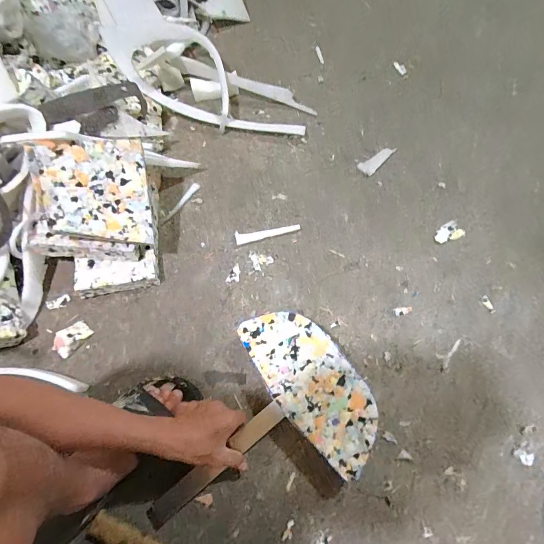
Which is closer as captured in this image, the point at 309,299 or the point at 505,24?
the point at 309,299

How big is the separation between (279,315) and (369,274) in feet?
0.677

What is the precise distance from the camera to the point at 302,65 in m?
0.850

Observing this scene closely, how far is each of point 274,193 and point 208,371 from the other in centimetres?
37.5

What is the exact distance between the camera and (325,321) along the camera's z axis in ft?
2.037

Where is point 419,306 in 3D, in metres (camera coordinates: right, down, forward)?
(0.267, 0.063, 0.627)

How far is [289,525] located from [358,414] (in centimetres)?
19.2

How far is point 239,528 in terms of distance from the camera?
0.511 metres

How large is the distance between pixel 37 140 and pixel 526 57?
44.18 inches

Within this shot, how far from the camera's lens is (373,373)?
0.588 m

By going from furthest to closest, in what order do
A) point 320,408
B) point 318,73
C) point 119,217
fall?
point 318,73
point 119,217
point 320,408

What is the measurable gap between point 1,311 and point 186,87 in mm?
631

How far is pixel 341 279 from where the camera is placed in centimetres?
65.0

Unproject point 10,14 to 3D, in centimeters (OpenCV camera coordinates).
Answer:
(-57.2, -56.3, 75.7)

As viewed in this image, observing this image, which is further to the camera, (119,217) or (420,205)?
(420,205)

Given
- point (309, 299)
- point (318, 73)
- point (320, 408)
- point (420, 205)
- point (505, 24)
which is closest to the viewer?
point (320, 408)

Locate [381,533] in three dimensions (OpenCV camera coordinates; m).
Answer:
(0.160, 0.381, 0.504)

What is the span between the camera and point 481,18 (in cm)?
95.6

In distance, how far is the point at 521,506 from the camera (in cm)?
51.5

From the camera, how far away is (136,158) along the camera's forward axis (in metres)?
0.580

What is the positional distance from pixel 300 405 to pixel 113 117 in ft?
2.012

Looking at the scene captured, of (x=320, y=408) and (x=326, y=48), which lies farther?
(x=326, y=48)

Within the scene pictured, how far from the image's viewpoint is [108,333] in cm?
62.2
